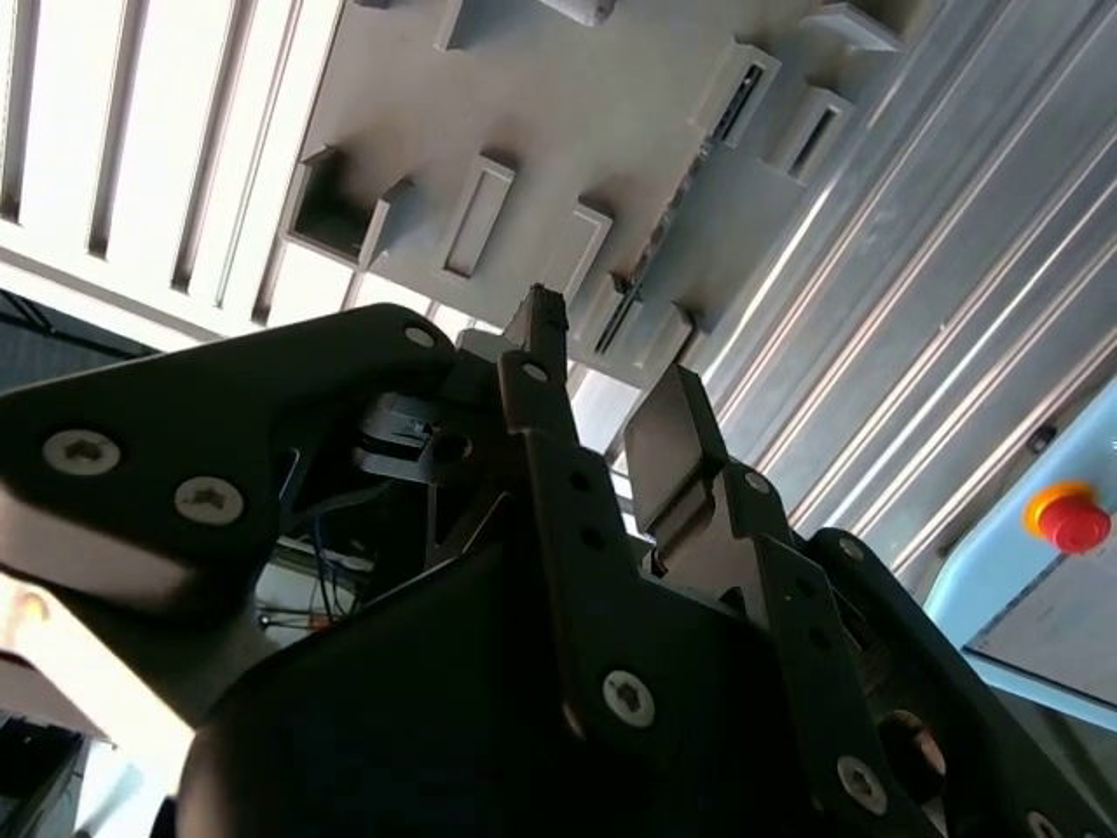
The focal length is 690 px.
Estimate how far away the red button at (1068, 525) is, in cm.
33.1
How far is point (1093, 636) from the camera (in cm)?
41.2
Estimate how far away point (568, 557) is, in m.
0.080
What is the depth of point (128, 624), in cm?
6.5
